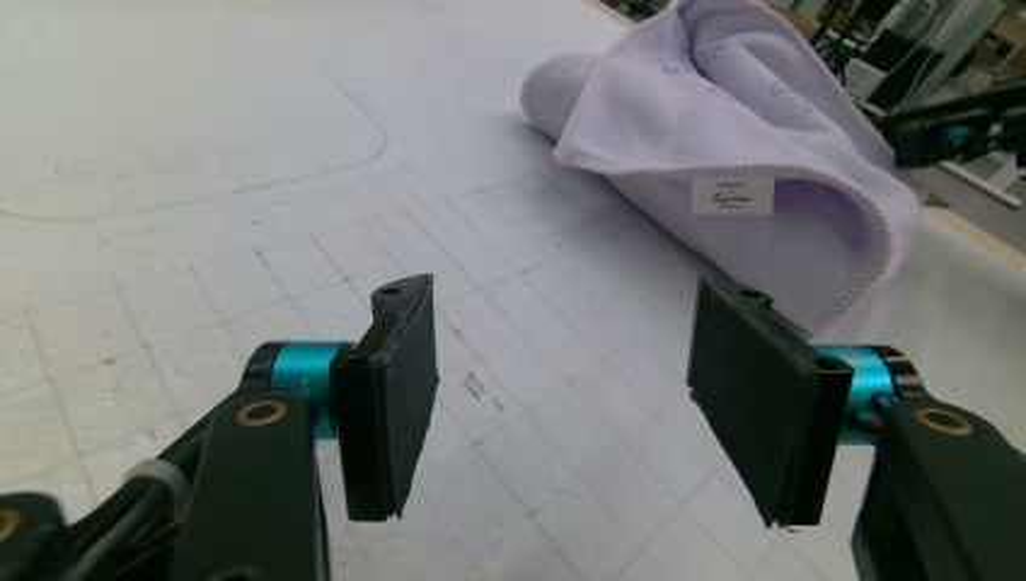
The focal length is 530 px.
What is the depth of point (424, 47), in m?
0.328
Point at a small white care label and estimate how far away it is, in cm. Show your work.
Location: (724, 197)
Endpoints: (693, 196), (773, 196)
Size in pixels = 773 - 693 = 80 px
Actual size ~ 3.0 cm
Depth = focal length * actual size / size in pixels = 530 * 3.0 / 80 = 19.9 cm
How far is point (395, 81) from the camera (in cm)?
28.5
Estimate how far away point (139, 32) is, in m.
0.248
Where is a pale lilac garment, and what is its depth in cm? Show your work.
Location: (710, 100)
Endpoints: (611, 50), (909, 253)
Size in pixels = sqrt((909 - 611)**2 + (253 - 50)**2) = 361 px
Actual size ~ 15.4 cm
Depth = focal length * actual size / size in pixels = 530 * 15.4 / 361 = 22.6 cm
